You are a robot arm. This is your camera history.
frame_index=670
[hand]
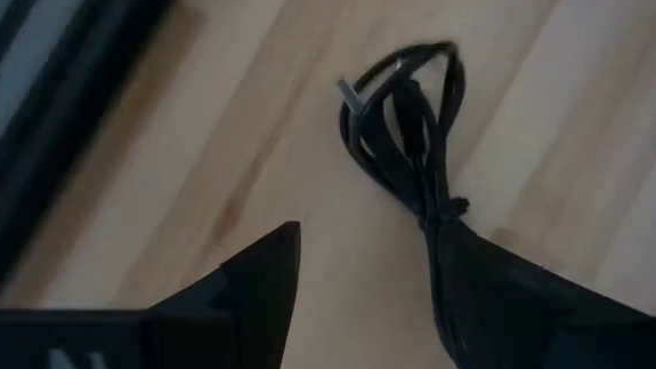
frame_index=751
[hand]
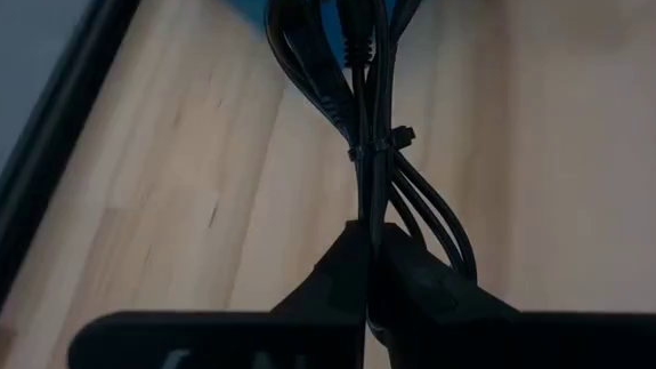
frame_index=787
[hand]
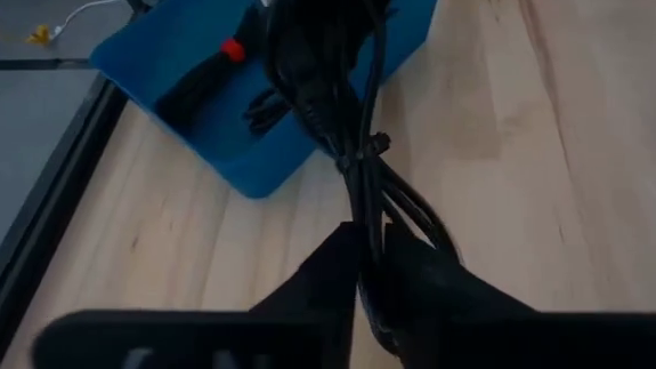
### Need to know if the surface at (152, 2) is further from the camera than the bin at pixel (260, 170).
Yes

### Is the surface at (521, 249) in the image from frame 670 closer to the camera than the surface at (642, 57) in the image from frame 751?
Yes

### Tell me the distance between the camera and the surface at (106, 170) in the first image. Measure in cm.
14.7

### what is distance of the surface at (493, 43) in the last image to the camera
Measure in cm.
33.8

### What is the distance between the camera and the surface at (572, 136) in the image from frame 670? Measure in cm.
12.8

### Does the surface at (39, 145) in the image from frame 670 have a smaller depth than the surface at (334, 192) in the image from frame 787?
Yes

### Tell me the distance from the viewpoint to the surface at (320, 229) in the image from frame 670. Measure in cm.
13.8

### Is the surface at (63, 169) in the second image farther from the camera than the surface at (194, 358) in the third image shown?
Yes

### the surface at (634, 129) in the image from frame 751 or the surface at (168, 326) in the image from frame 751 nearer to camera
surface at (168, 326) in the image from frame 751

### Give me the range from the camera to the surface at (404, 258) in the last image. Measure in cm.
8.2

